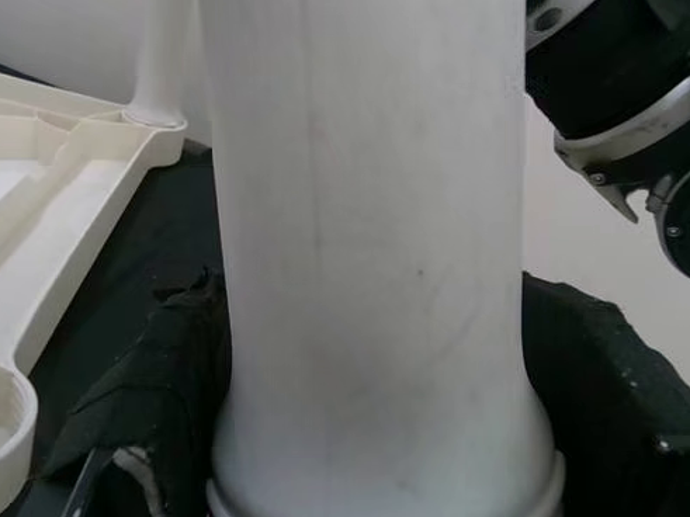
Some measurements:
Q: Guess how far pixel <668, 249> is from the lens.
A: 8.7 in
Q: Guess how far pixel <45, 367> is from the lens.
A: 10.9 in
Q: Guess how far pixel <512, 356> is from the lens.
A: 2.6 in
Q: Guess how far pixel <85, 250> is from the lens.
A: 13.4 in
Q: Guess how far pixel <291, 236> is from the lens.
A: 2.4 in
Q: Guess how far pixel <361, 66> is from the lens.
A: 2.2 in
